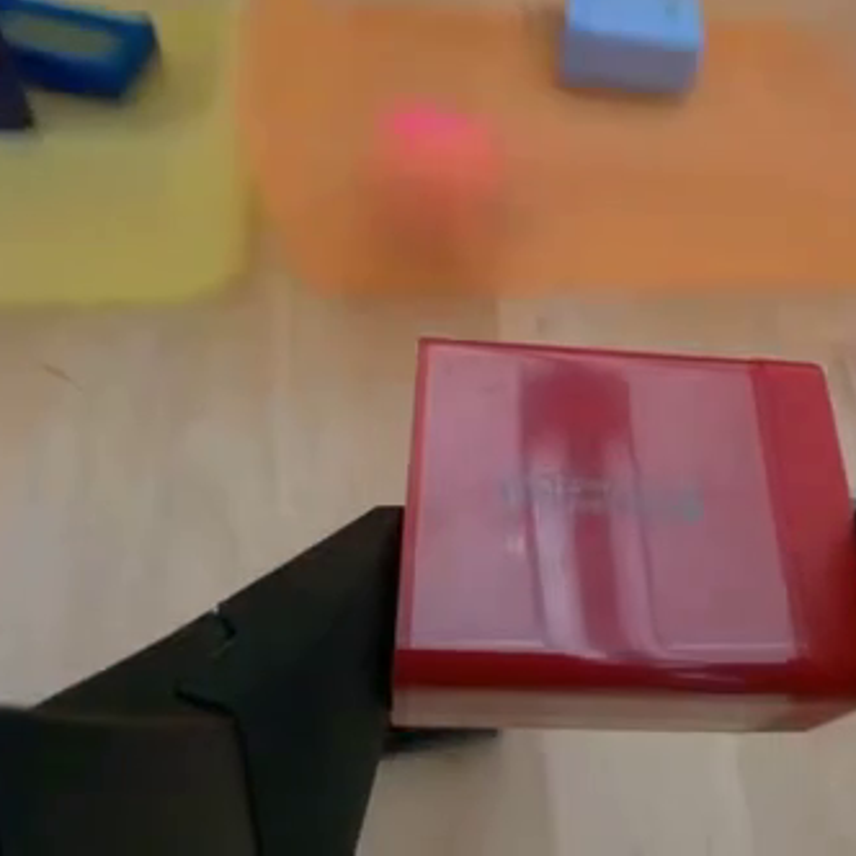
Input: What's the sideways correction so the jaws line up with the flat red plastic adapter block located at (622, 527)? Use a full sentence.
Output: The lateral move that lines the hand up with the flat red plastic adapter block located at (622, 527) is 0.1 cm to the left.
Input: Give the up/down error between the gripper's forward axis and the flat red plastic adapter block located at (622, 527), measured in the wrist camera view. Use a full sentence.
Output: Measured in the wrist cam image, the flat red plastic adapter block located at (622, 527)'s vertical distance from the end effector's aim line is 0.7 cm up.
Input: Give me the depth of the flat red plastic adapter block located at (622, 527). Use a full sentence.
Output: The camera sees the flat red plastic adapter block located at (622, 527) at a depth of 9.8 cm.
